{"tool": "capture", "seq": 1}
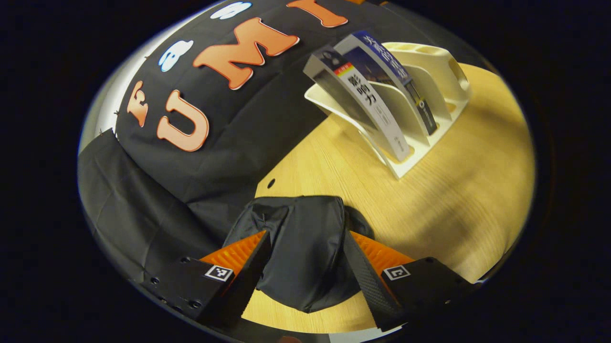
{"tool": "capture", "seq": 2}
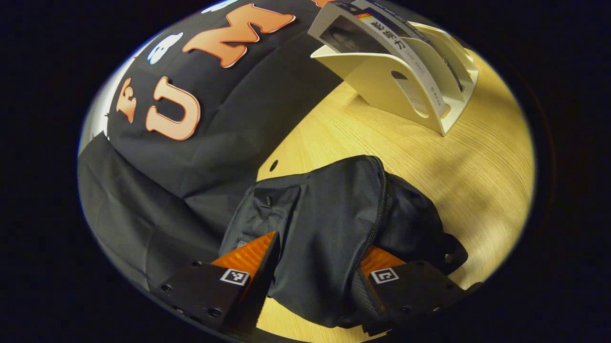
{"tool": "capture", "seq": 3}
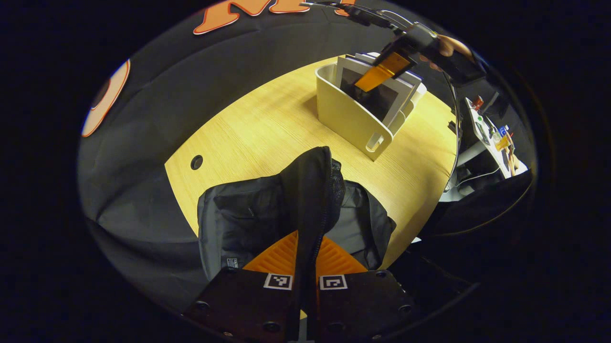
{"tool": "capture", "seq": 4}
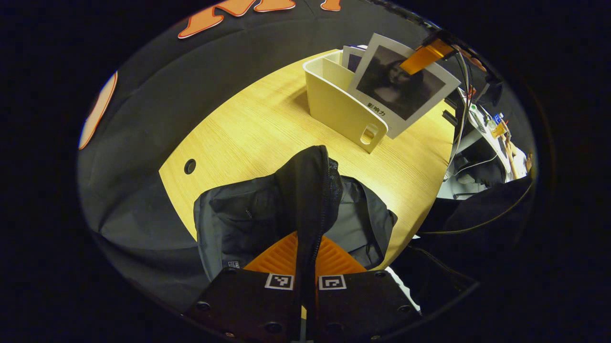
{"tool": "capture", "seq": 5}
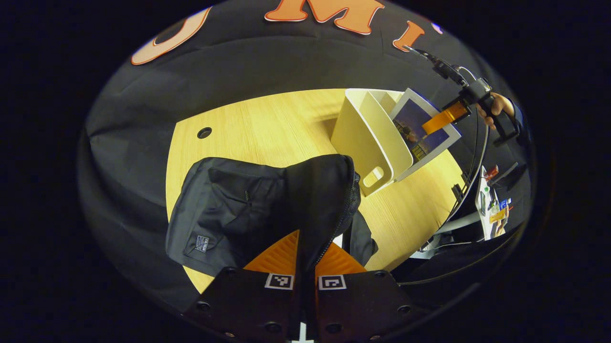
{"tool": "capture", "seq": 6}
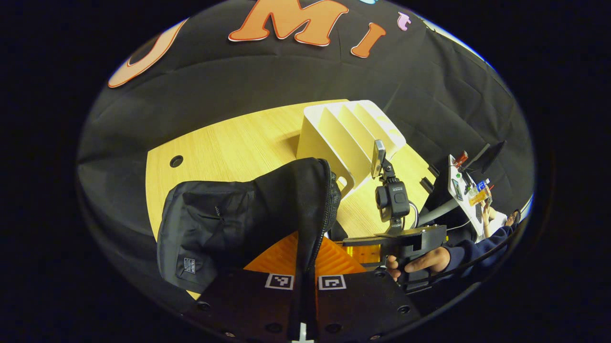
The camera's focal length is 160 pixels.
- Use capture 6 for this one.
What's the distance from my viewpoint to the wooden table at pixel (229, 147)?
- About 465 mm from the camera.
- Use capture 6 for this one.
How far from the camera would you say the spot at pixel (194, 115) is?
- 423 mm from the camera.
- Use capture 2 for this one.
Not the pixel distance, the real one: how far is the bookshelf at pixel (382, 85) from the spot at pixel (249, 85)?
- It's about 511 mm.
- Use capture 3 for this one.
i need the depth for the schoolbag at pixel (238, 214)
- Roughly 306 mm.
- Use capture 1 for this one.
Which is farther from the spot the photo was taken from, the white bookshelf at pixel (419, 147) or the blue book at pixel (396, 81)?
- The white bookshelf is further.
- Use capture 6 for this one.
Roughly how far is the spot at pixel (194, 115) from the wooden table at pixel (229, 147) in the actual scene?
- About 228 mm apart.
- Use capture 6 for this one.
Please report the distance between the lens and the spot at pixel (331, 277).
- Close to 65 mm.
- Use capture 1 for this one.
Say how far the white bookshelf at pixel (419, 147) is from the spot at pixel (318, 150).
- It comes to 356 mm.
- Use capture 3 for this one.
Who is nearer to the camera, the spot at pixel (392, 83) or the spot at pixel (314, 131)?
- Closer: the spot at pixel (392, 83)
